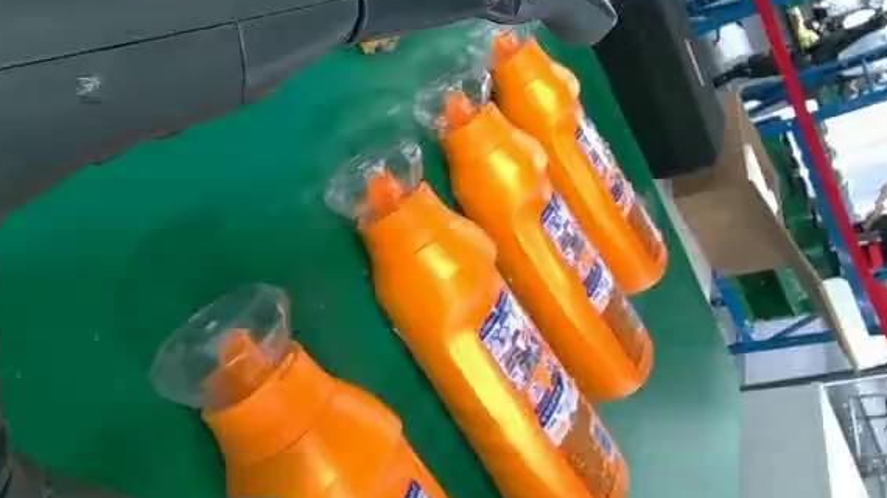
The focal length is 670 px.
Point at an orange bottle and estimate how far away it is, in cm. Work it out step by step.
Position in the image: (536, 84)
Endpoints: (498, 35), (661, 276)
Apparent size = sqrt((661 - 498)**2 + (276 - 35)**2) = 291 px
True size ~ 25.9 cm
Depth = focal length * true size / apparent size = 670 * 25.9 / 291 = 59.6 cm
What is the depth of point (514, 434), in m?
0.387
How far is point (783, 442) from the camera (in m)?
1.449
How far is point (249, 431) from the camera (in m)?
0.262
